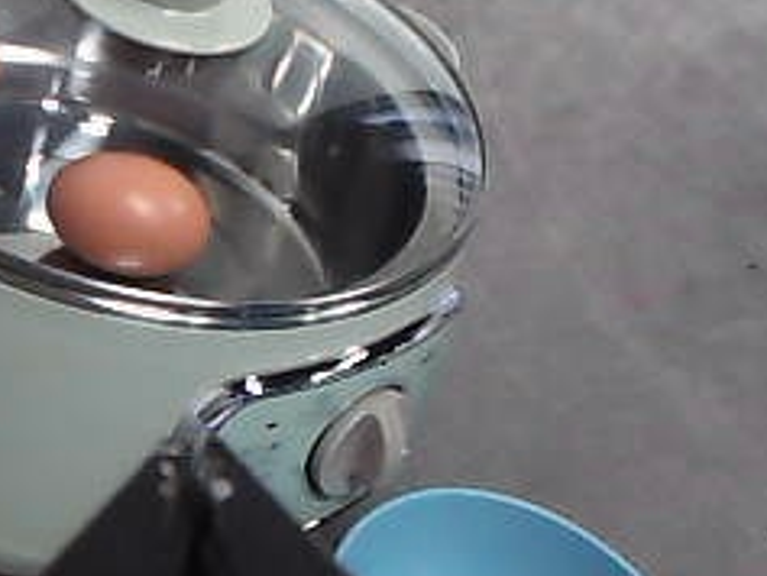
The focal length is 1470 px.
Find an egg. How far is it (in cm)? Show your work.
Position in the image: (127, 215)
Edges: (50, 213), (208, 213)
Apparent span = 208 - 50 = 158 px
True span ≈ 5.8 cm
Depth = focal length * true span / apparent span = 1470 * 5.8 / 158 = 54.0 cm
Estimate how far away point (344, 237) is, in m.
0.54
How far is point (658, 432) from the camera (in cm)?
61.3
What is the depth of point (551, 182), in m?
0.74
